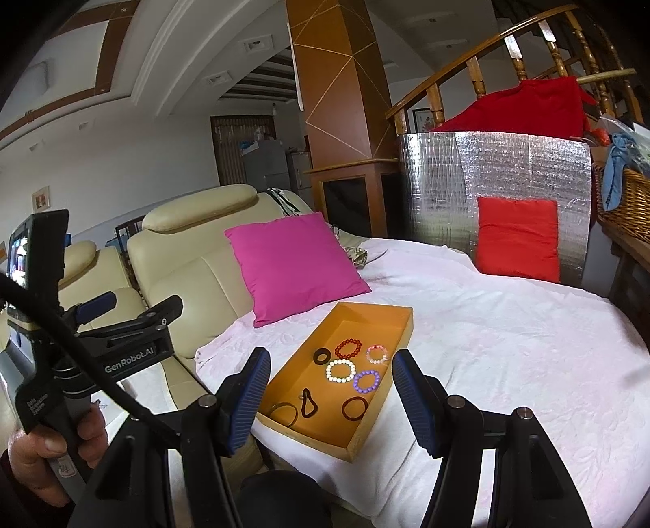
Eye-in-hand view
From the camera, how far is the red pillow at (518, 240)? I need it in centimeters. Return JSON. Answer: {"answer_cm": 81.1}
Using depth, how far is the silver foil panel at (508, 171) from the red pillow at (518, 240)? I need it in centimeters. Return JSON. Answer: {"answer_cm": 33.0}
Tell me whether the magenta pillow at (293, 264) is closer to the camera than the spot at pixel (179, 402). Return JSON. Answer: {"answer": false}
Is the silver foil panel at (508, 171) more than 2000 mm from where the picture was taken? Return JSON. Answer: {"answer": false}
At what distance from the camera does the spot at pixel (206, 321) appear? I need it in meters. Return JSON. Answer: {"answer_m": 0.711}
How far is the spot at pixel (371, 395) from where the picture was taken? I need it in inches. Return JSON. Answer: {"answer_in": 16.8}
